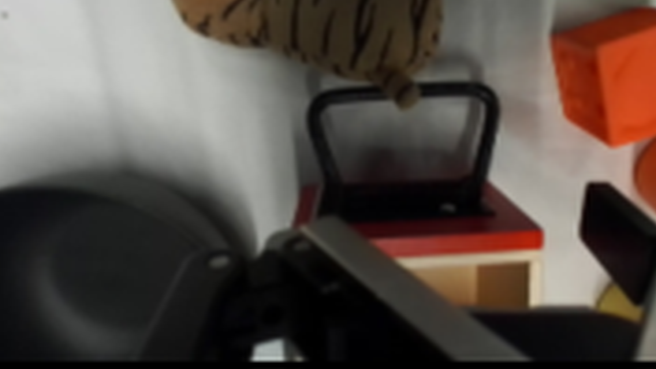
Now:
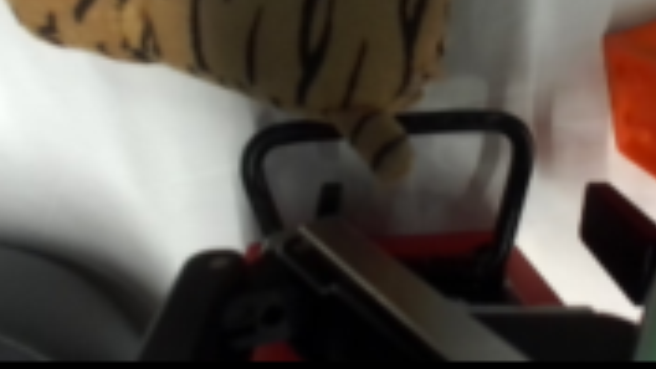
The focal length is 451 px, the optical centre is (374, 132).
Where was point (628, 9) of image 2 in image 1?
[566, 16]
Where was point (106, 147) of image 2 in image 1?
[209, 110]
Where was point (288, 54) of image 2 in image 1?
[347, 36]
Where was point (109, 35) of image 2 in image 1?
[240, 28]
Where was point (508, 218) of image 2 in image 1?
[482, 159]
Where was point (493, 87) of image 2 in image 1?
[475, 70]
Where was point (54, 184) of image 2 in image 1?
[172, 136]
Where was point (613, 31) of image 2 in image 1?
[555, 32]
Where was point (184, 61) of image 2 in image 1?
[283, 44]
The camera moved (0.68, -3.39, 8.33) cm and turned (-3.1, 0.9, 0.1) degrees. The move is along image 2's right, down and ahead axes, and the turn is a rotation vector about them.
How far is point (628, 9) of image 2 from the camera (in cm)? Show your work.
Match in image 1: (566, 16)
Lens distortion: small
Corrected for the turn = (566, 16) rotated by (3.1, -0.9, -0.1) degrees = (560, -10)
Parallax in x = 560 - 628 = -68 px
Pixels from centre = 560 - 374 = 186 px
Depth = (focal length * move right - pixels from centre * move ahead) / parallax = (451 * 0.68 - 186 * 8.33) / (-68) = (306.68 - 1549.38) / (-68) = -1242.7 / (-68) = 18.3 cm
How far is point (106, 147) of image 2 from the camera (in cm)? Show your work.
Match in image 1: (209, 110)
Lens distortion: small
Corrected for the turn = (209, 110) rotated by (3.1, -0.9, -0.1) degrees = (200, 86)
Parallax in x = 200 - 106 = 94 px
Pixels from centre = 200 - 374 = -174 px
Depth = (focal length * move right - pixels from centre * move ahead) / parallax = (451 * 0.68 - (-174) * 8.33) / 94 = (306.68 - (-1449.42)) / 94 = 1756.1 / 94 = 18.7 cm
